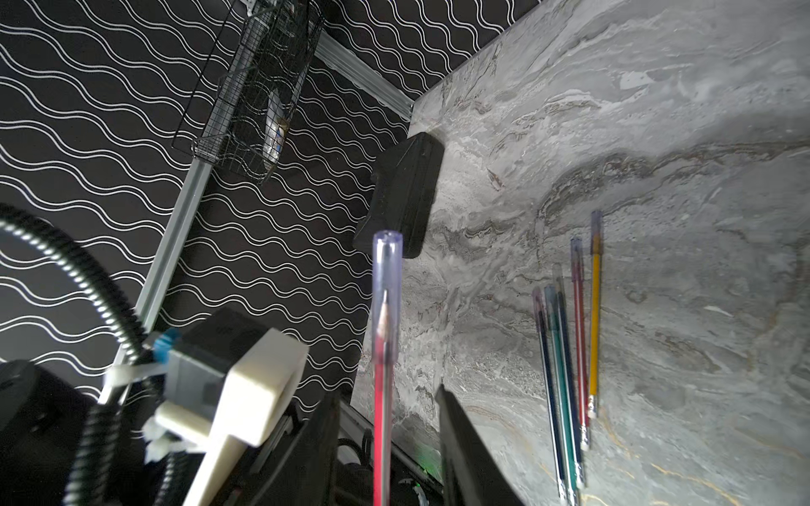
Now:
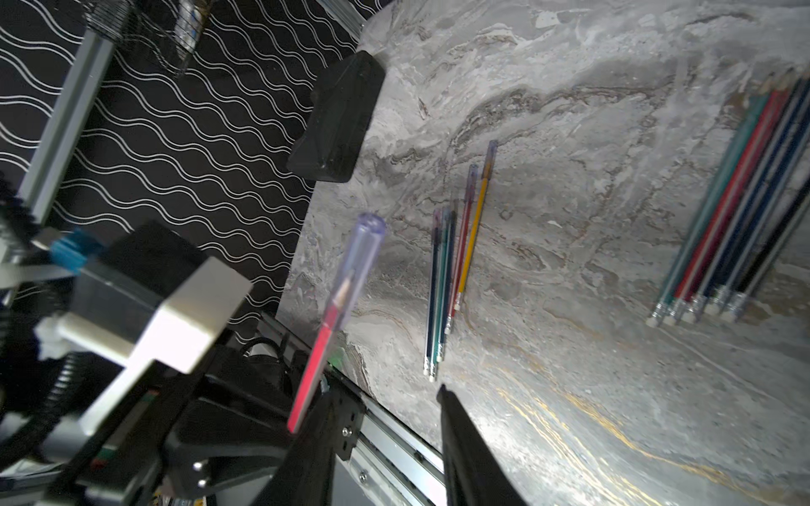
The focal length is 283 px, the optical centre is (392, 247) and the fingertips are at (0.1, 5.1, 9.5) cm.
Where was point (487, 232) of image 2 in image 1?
[614, 318]
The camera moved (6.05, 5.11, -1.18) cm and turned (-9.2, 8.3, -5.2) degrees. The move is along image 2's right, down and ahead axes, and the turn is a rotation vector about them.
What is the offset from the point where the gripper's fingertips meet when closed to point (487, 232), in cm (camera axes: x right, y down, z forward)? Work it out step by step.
Same point in image 1: (614, 318)
Lens distortion: small
With the camera's turn undone = (614, 318) rotated by (9.2, -8.3, 5.2) degrees = (545, 283)
Parallax in x = 545 - 487 = 58 px
Pixels from centre = 545 - 392 = 153 px
Depth = (focal length × move right - pixels from centre × move ahead) / parallax = (283 × 6.05 - 153 × (-1.18)) / 58 = (1712.15 - (-180.54)) / 58 = 1892.69 / 58 = 32.6 cm
Right of the camera = (x - centre x) × depth / focal length = (487 - 392) × 32.6 / 283 = 10.9 cm
Down from the camera = (y - centre y) × depth / focal length = (232 - 247) × 32.6 / 283 = -1.7 cm
Offset = (right, down, depth) - fingertips = (10.9, -1.7, 32.6) - (0.1, 5.1, 9.5) = (10.8, -6.8, 23.1) cm
Between the fingers? no
